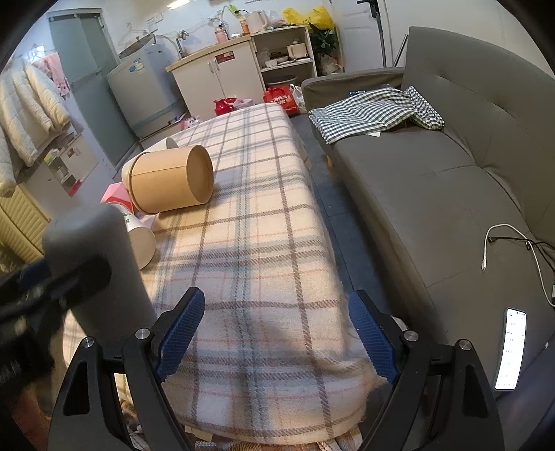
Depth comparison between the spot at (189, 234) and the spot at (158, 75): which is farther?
It would be the spot at (158, 75).
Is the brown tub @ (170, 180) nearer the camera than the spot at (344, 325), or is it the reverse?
The spot at (344, 325).
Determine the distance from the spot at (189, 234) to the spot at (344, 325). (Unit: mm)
188 millimeters
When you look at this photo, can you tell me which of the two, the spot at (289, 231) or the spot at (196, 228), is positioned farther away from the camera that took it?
The spot at (196, 228), by depth.
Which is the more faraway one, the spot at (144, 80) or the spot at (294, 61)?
That's the spot at (294, 61).
